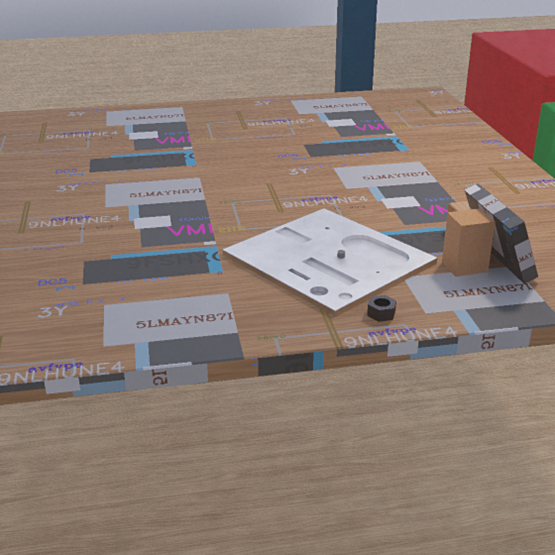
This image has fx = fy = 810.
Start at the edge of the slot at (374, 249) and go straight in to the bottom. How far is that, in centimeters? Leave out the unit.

0.6

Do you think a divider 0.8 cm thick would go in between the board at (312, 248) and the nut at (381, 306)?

yes

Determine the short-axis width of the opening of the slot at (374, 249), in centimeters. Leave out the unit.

5.1

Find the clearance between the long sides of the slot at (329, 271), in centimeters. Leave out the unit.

1.9

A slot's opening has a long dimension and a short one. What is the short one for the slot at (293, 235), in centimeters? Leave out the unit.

2.3

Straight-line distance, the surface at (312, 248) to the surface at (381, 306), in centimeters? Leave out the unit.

18.5

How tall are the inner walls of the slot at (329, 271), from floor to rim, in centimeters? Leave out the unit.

0.5

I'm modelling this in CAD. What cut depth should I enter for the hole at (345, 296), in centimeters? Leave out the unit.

0.3

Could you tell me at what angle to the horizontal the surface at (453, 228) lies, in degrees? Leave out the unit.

90

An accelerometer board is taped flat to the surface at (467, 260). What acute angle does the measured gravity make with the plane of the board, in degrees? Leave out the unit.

0

